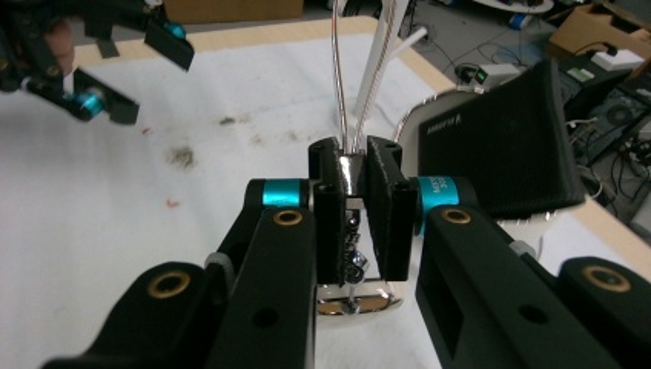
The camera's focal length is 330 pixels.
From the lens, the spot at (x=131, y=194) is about 28.0 centimetres away.
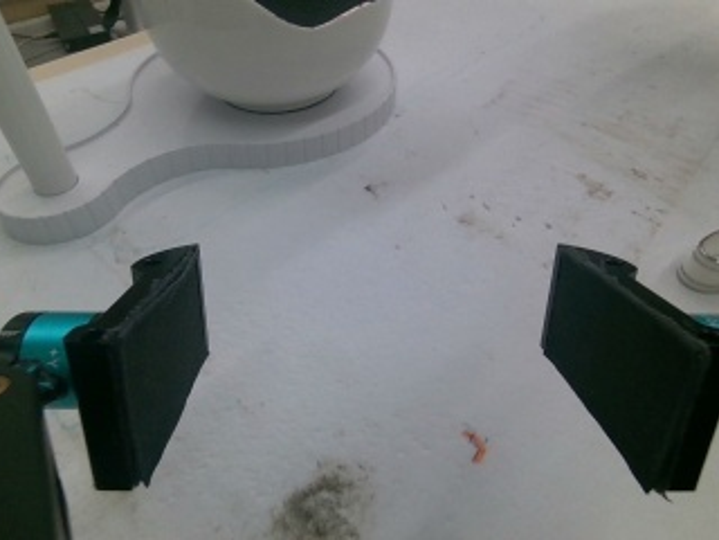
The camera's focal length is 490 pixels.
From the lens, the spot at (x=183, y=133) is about 26.1 centimetres away.
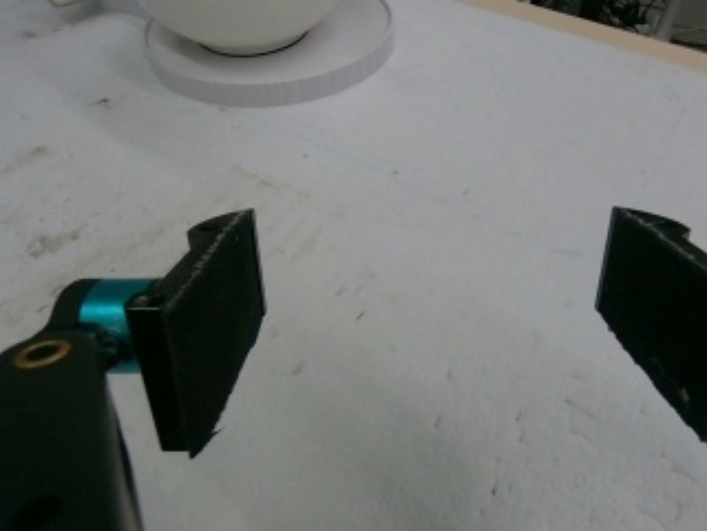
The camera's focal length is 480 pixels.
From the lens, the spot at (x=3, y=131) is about 28.5 centimetres away.
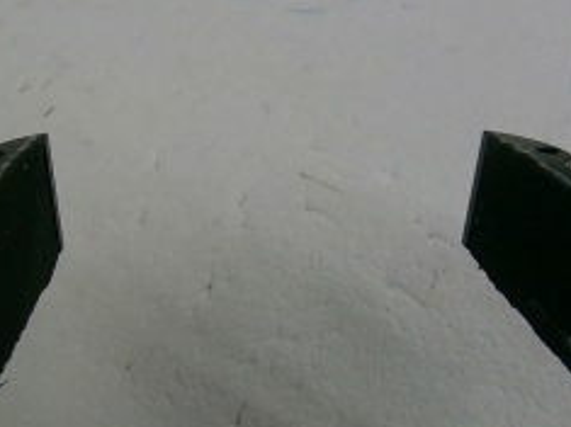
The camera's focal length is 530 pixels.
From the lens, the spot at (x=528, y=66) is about 17.5 centimetres away.
